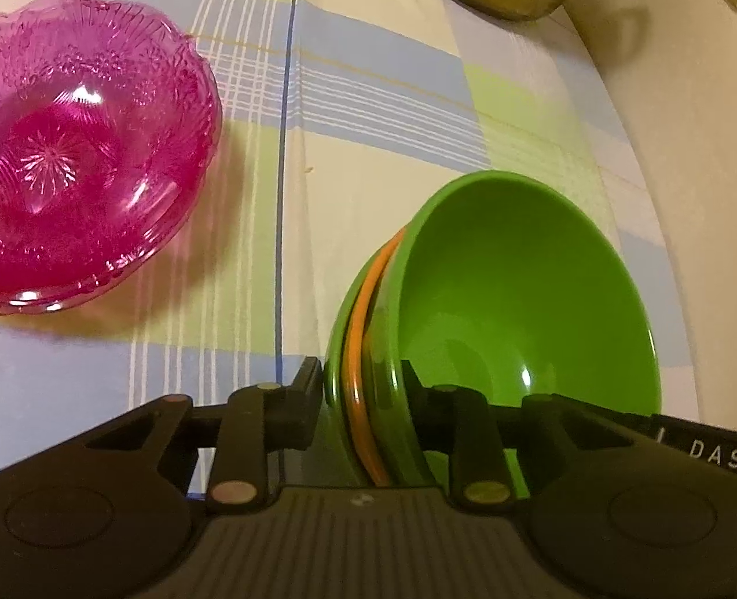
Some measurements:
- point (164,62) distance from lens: 18.4 cm
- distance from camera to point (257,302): 22.2 cm
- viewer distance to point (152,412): 8.6 cm
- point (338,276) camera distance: 24.6 cm
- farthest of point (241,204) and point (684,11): Point (684,11)
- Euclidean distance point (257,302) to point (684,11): 64.0 cm
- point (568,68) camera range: 46.8 cm
